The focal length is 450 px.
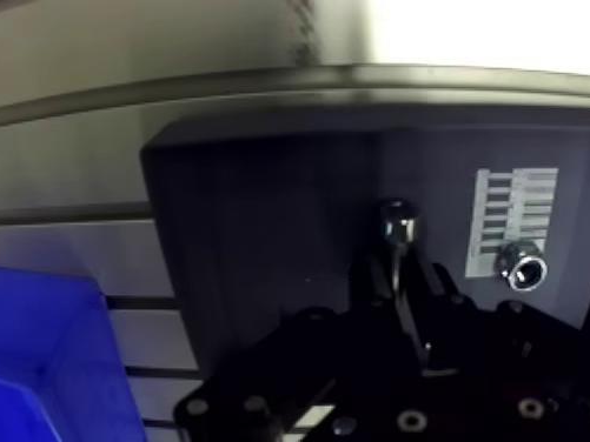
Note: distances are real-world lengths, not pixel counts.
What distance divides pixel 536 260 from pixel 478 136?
58 millimetres

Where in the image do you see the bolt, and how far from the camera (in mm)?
(399, 221), 159 mm

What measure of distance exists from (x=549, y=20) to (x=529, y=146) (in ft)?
0.164

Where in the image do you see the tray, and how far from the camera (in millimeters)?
(257,212), 175 millimeters

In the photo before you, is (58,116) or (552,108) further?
(58,116)

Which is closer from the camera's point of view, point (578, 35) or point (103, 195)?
point (578, 35)

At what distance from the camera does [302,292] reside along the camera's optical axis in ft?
0.628

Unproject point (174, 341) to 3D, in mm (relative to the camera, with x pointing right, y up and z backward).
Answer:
(-62, -61, -220)

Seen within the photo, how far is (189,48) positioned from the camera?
151 mm

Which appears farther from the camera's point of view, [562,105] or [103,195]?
[103,195]

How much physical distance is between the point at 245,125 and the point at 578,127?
0.111 m

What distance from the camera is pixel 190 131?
146 millimetres

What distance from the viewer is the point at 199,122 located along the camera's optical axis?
0.154m

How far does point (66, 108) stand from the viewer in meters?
0.168

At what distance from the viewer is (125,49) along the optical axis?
0.152 meters

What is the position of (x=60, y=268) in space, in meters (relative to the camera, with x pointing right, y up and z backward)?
(-0.117, -0.023, -0.203)

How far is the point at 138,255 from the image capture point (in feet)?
0.643

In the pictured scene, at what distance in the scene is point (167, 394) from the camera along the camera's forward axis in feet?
0.794
